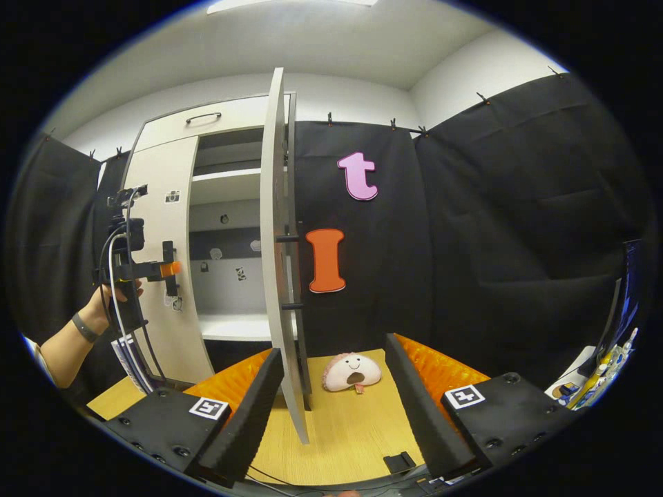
For pixel (x=197, y=162) versus pixel (x=466, y=230), the deeper object is pixel (x=466, y=230).
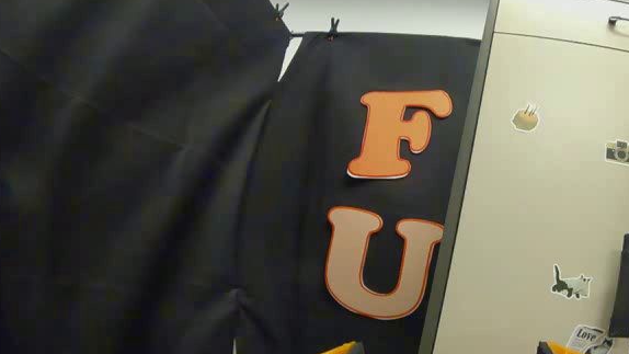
For pixel (x=388, y=206) versus pixel (x=555, y=126), the deeper object is pixel (x=388, y=206).
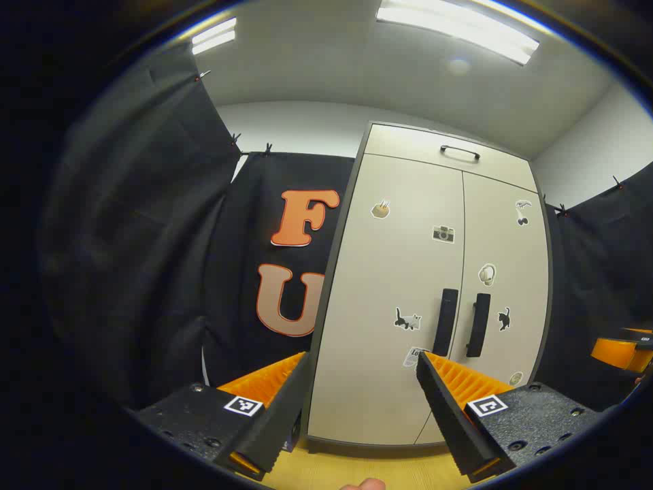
For pixel (x=381, y=290) versus pixel (x=213, y=358), the deeper object is pixel (x=213, y=358).
